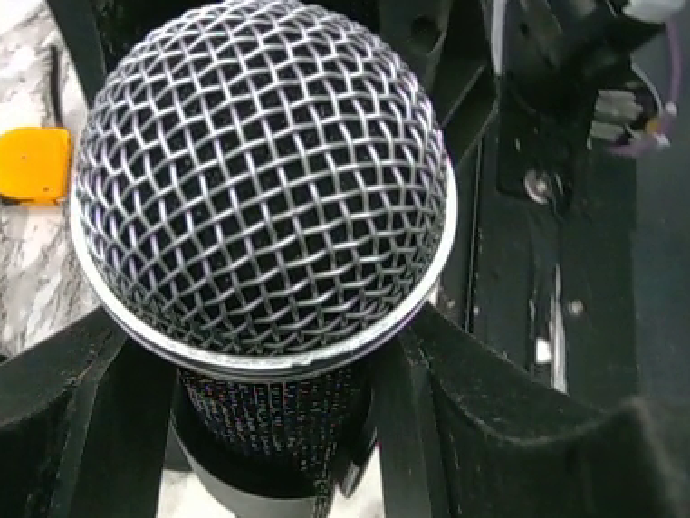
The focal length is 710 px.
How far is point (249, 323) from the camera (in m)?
0.094
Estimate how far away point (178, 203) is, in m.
0.091
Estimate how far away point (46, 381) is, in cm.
9.0
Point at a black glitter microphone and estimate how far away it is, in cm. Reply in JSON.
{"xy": [263, 207], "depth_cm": 9.0}
